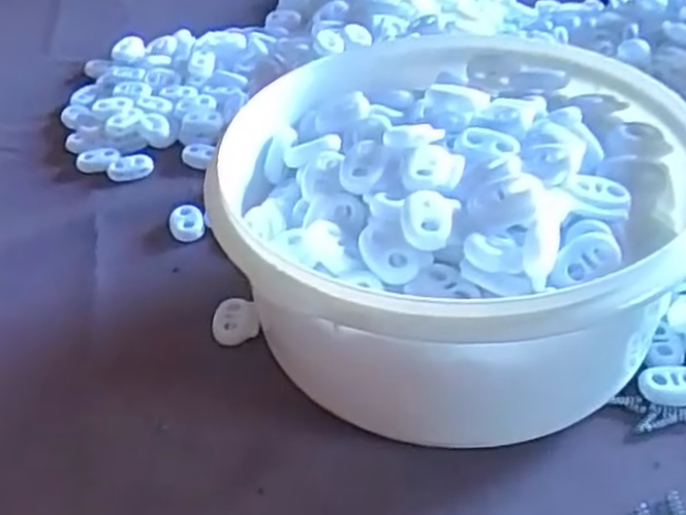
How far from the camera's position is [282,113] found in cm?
29.8

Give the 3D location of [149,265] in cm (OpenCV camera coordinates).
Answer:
(-8.5, 0.3, 34.1)

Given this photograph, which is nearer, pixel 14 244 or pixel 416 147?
pixel 416 147

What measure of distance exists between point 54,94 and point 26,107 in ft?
0.060

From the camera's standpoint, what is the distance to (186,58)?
450 mm

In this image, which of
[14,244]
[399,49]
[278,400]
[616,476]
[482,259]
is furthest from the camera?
[14,244]

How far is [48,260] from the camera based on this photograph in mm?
347

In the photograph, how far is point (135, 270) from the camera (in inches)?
13.39

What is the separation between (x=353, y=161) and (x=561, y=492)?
0.125m

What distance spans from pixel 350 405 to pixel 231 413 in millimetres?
46

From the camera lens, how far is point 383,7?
1.457ft

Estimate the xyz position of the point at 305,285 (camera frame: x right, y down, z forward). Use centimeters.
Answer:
(-1.1, 0.8, 21.6)

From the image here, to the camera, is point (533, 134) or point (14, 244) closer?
point (533, 134)

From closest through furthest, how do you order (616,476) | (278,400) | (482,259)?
(482,259), (616,476), (278,400)

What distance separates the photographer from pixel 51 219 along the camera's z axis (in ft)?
1.214

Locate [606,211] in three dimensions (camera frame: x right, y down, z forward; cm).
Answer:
(8.1, -1.4, 24.1)

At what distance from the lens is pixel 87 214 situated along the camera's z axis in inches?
14.51

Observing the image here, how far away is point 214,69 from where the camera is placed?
44.2cm

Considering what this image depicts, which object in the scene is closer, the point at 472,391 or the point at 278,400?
the point at 472,391

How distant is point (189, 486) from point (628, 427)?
0.146 m

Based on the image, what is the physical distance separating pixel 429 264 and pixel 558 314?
0.046m

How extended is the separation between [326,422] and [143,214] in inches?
6.11

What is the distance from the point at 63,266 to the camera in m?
0.344
